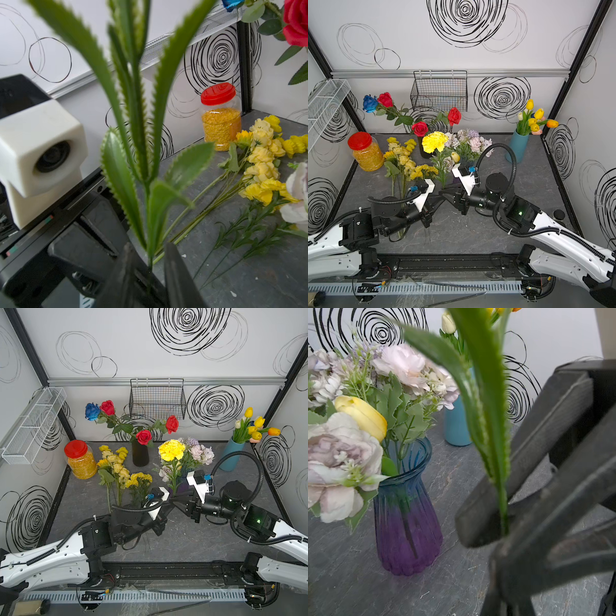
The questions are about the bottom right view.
Prompt: which is deeper the surface at (528,472) or the surface at (412,398)
Response: The surface at (412,398).

Prompt: which is deeper the blue-purple vase located at (406,510) or the surface at (357,508)
Response: The blue-purple vase located at (406,510).

Prompt: which is deeper the surface at (458,578) or the surface at (473,428)
Response: The surface at (458,578).

Prompt: which is deeper the surface at (498,610) or the surface at (415,481)
Response: The surface at (415,481).

Prompt: Find the real distance, not the image one, between the surface at (357,508) and the blue-purple vase located at (406,510).
Response: 148 millimeters.

Prompt: Measure the straight-line distance from the surface at (415,481) to the surface at (528,472).
Response: 246 millimeters.

Prompt: Determine the distance from the surface at (473,428) to the surface at (498,610).
Response: 55 millimeters.

